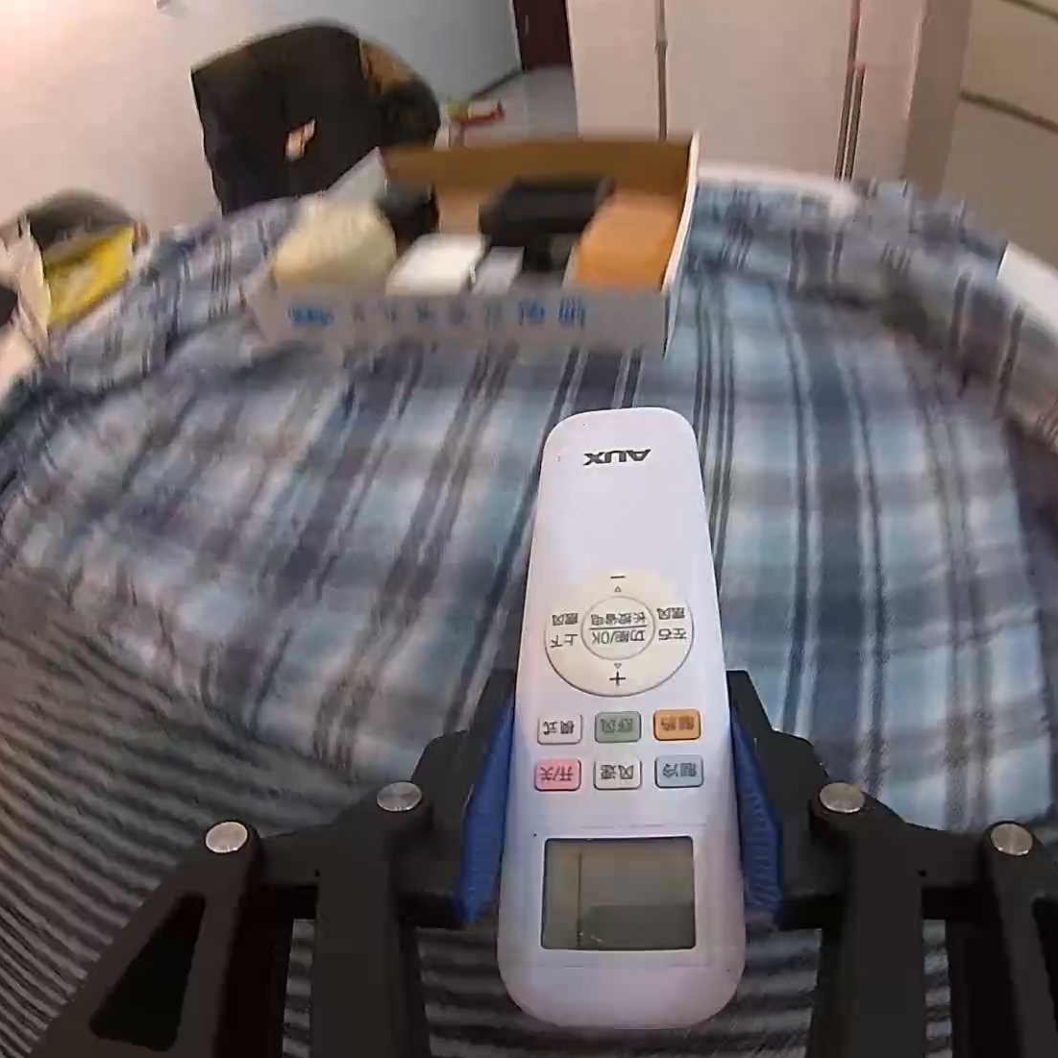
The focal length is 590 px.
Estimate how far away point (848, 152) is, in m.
1.120
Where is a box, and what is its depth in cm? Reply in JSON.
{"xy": [536, 310], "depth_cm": 25.1}
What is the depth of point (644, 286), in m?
0.233
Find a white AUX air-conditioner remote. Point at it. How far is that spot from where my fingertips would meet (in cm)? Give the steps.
Where the fingertips would meet: pixel (616, 696), depth ≈ 12.9 cm
White AUX air-conditioner remote: pixel (622, 866), depth ≈ 8.4 cm
Ahead = object depth − fingertip depth = 8.4 − 12.9 = -4.5 cm
Right of the fingertips ≈ 0.1 cm
Down from the fingertips ≈ 1.7 cm
Distance = √(ahead² + right² + down²) = √((-4.5)² + 0.1² + 1.7²) = 4.8 cm
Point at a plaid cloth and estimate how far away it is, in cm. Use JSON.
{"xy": [974, 588], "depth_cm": 18.6}
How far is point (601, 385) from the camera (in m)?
0.254
